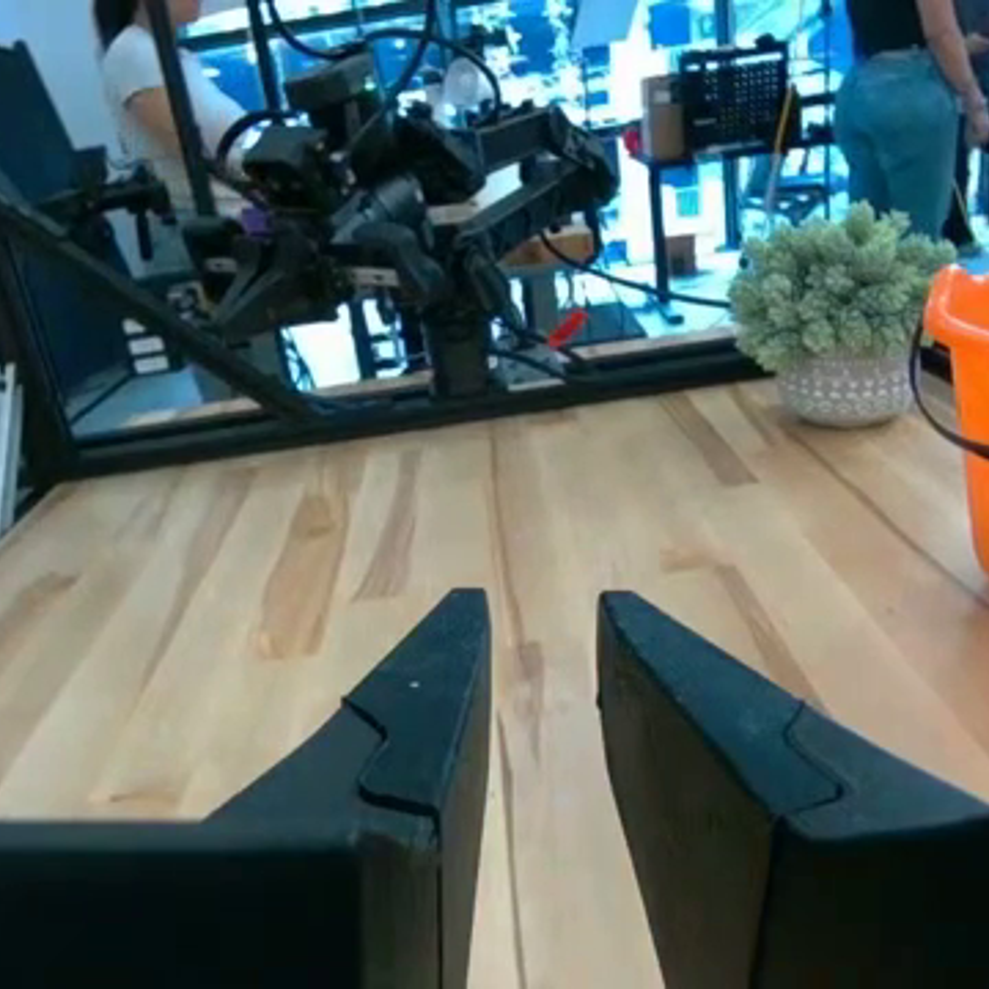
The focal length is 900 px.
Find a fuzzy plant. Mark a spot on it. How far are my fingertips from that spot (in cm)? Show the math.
Where the fingertips would meet: pixel (566, 641), depth ≈ 10.9 cm
Fuzzy plant: pixel (828, 298), depth ≈ 57.0 cm
Ahead = object depth - fingertip depth = 57.0 - 10.9 = 46.1 cm
Right of the fingertips ≈ 21.3 cm
Down from the fingertips ≈ -14.1 cm
Distance = √(ahead² + right² + down²) = √(46.1² + 21.3² + (-14.1)²) = 52.7 cm
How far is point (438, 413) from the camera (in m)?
0.754
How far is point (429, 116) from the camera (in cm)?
64.0
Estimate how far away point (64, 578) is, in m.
0.584
